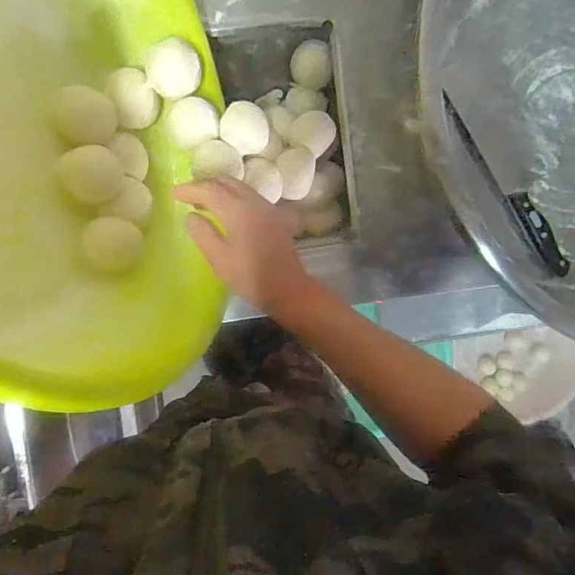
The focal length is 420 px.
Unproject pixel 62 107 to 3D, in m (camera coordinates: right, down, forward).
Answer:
(-0.229, -0.182, 0.436)

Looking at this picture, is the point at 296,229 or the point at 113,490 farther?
the point at 296,229

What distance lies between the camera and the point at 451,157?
1.793 feet

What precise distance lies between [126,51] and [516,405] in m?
1.650

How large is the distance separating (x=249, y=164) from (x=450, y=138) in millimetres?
257

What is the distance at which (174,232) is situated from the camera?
1.596ft

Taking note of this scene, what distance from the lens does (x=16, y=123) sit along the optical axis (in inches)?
15.69

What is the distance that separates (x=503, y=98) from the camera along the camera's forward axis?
1.858ft

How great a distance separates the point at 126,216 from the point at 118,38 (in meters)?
0.184

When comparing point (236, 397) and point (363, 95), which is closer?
point (236, 397)

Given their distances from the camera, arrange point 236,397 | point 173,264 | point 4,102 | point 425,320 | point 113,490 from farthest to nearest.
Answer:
point 425,320, point 173,264, point 4,102, point 236,397, point 113,490

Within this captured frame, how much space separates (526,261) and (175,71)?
481mm

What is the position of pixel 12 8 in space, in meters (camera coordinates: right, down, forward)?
(-0.247, -0.249, 0.389)

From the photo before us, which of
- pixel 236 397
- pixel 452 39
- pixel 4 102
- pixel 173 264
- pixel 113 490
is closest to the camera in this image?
pixel 113 490

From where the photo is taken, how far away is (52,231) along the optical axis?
42.2 cm

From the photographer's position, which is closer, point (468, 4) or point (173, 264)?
point (173, 264)

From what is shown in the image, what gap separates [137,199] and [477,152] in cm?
42.3

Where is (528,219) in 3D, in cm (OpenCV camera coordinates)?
(30.8, -8.6, 55.1)

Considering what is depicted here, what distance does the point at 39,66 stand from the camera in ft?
1.368

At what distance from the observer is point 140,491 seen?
29.0 cm

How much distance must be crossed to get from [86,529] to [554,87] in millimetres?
701

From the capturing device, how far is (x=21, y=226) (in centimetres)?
40.1

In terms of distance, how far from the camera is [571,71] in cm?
57.2
